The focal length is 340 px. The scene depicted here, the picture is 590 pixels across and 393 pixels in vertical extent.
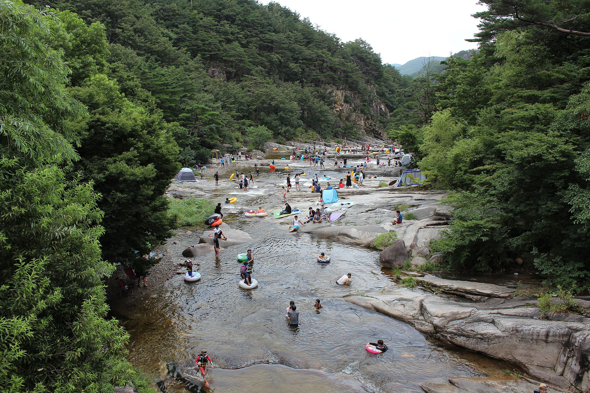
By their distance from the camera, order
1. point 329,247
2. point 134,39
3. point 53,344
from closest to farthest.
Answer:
point 53,344
point 329,247
point 134,39

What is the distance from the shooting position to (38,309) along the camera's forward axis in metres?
4.99

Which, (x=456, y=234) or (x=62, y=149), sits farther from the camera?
(x=456, y=234)

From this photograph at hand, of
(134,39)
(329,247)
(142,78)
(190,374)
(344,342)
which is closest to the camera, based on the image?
(190,374)

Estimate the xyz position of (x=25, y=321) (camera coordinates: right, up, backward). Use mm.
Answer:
(-3517, -1635, -4509)

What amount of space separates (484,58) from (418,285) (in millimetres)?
23234

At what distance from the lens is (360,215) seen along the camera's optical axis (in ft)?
76.4

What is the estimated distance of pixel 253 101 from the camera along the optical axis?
73.4 meters

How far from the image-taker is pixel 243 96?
2783 inches

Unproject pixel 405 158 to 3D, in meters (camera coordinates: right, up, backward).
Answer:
(13.49, 4.69, -41.68)

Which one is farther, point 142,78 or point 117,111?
point 142,78

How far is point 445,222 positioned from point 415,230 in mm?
1763

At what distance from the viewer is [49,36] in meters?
6.41

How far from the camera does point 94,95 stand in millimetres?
11946

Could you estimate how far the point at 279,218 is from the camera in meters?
24.3

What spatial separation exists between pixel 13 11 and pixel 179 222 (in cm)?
1765

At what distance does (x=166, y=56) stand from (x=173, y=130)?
29.9 m

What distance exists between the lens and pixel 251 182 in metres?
36.7

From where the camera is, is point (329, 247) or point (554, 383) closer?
point (554, 383)

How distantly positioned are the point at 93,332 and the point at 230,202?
2323 cm

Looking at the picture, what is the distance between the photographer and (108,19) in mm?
57982

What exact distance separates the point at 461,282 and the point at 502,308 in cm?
256

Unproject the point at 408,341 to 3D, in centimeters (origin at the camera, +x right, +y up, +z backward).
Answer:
(362, -461, -1085)
